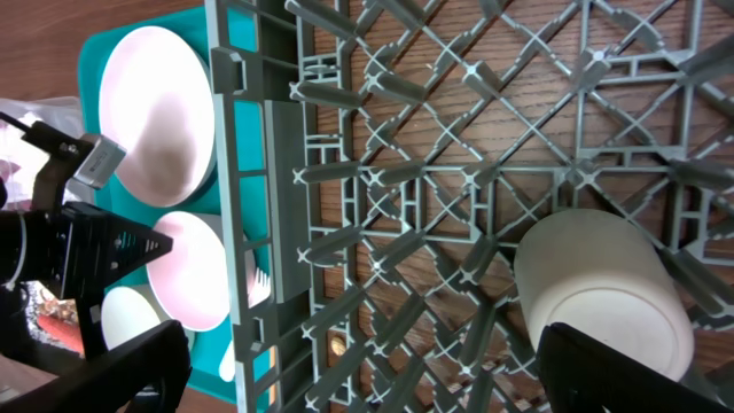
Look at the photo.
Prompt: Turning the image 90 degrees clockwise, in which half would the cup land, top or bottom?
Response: Bottom

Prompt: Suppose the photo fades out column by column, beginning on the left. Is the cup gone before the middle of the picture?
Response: No

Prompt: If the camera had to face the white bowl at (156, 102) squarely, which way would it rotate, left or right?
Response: Left

